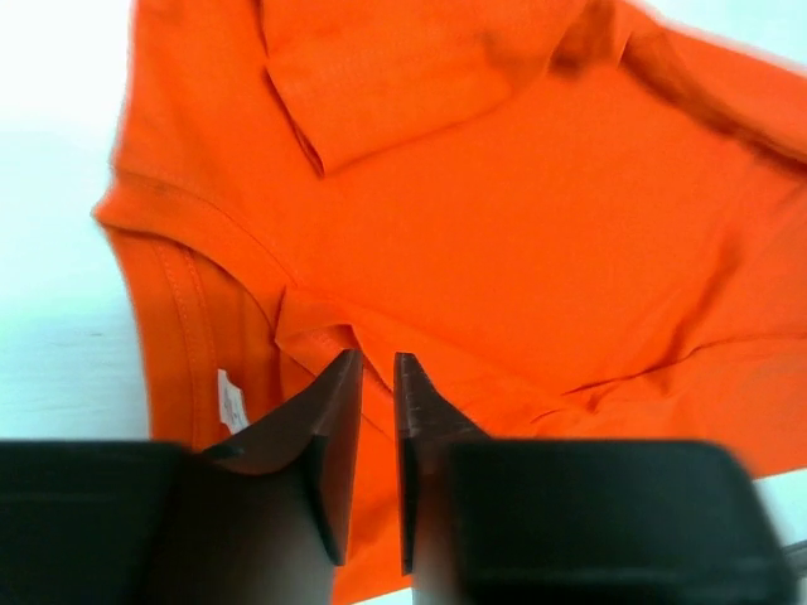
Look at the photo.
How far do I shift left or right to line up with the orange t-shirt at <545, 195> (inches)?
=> 3.3 inches to the right, more or less.
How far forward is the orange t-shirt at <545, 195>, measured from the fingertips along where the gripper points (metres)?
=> 0.126 metres more.
